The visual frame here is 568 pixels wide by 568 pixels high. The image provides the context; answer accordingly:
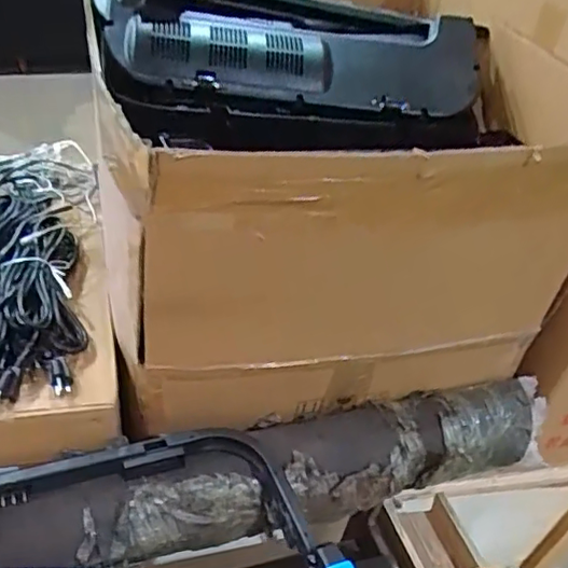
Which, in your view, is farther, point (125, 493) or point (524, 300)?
point (524, 300)

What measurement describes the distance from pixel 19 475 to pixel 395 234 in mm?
469

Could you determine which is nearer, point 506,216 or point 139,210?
point 139,210

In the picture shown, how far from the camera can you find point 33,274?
2.591 ft

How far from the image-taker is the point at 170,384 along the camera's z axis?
72.9 centimetres

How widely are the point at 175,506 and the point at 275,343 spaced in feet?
0.713

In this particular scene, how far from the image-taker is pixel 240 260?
64.5 cm

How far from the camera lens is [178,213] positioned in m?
0.601

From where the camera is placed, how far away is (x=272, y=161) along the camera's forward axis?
0.587 metres

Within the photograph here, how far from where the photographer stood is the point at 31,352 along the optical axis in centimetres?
72.4

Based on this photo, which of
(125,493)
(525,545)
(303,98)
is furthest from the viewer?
(525,545)

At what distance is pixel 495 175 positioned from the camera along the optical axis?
2.148 ft

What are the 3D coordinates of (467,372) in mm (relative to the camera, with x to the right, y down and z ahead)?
(242, 121, 869)

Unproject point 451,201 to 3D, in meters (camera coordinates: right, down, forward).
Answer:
(0.160, -0.077, 0.659)

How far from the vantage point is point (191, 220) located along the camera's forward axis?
1.993 feet

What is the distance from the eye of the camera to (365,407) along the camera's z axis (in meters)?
0.837

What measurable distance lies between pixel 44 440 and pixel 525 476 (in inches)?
29.33

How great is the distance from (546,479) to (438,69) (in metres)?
0.643

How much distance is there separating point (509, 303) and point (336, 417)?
0.249 meters

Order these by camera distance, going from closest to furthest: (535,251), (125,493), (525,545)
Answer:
1. (125,493)
2. (535,251)
3. (525,545)

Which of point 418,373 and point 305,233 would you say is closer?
point 305,233

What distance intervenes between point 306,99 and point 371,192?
25.4 centimetres

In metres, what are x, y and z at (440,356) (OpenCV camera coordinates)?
(0.195, 0.094, 0.822)
